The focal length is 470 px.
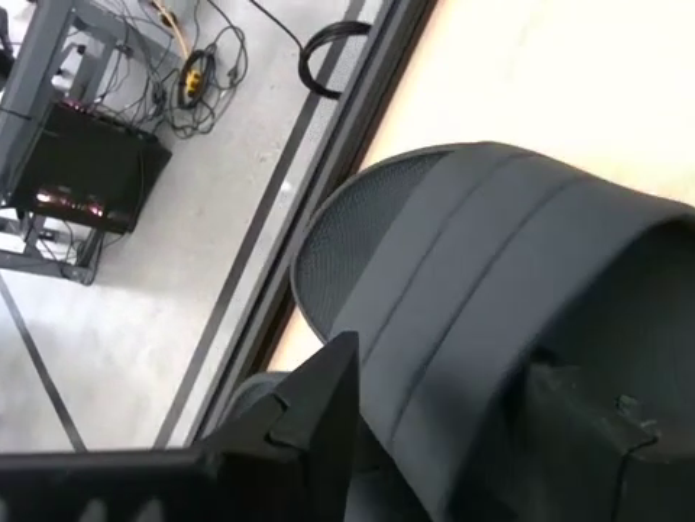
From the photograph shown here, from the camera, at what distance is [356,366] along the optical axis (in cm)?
9.1

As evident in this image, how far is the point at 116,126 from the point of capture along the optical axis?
214.7cm

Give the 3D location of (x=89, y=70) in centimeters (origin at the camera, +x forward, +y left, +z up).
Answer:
(237.8, 125.4, 92.8)

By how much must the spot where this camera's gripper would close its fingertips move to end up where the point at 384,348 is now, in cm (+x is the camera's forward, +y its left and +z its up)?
(1.5, 0.9, -0.3)

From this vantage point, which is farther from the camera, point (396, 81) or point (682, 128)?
point (396, 81)

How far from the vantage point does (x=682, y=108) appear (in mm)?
164

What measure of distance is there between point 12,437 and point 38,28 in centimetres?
214.1

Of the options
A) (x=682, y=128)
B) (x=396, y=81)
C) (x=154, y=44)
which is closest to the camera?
(x=682, y=128)

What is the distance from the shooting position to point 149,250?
7.381 feet

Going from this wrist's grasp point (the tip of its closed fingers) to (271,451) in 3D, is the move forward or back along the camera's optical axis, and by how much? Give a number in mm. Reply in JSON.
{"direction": "back", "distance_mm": 51}

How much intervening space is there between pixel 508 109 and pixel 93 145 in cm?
226.0

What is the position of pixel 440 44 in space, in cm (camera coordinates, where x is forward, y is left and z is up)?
(25.9, -5.2, 12.1)

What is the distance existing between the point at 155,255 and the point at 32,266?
29.53 inches

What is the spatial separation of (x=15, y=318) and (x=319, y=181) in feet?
11.640

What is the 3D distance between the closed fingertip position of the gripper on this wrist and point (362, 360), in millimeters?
25

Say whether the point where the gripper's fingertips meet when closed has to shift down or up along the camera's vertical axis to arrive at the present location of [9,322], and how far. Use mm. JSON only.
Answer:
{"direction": "down", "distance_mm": 375}

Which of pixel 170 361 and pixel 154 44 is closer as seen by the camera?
pixel 170 361

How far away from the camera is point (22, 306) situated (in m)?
3.067

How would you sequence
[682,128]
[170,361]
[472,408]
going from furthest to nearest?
[170,361], [682,128], [472,408]

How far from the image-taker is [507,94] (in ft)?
0.731

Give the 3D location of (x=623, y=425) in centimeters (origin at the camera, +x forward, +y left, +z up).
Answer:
(6.0, -3.7, -2.2)

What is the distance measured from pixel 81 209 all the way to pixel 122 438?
1.018 meters

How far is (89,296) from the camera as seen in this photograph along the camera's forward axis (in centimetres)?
253.6

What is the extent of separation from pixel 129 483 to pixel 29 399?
10.723 ft

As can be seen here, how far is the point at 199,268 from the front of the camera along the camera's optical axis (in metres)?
1.966

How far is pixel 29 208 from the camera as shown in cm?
205.0

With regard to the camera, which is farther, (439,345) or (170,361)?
(170,361)
